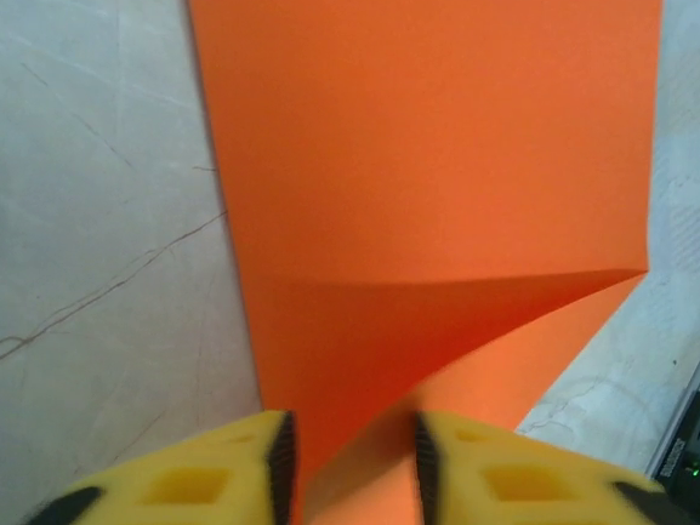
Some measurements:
For the point at <666, 57> and the point at <193, 455>, how much farther from the camera is the first (inches)? No need to be exact. Format: JSON Answer: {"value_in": 9}
distance camera the paper at <430, 180>
I need it in inches. No need to be exact. Format: JSON Answer: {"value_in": 4}
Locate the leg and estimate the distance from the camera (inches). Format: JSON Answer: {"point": null, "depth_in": null}
